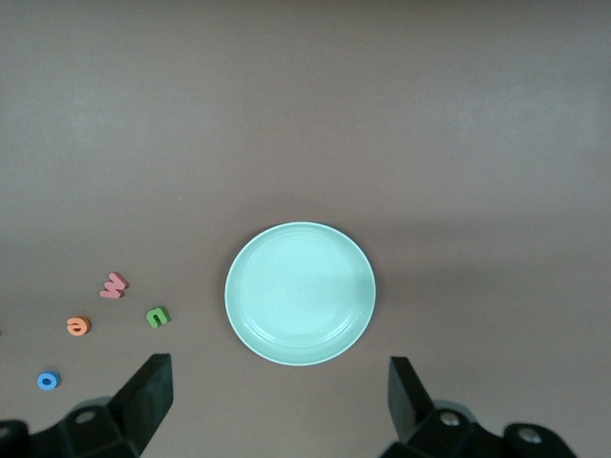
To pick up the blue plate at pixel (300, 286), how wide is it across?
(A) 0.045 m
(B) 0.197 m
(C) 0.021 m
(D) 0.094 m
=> B
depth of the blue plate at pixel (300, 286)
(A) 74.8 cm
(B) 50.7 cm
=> B
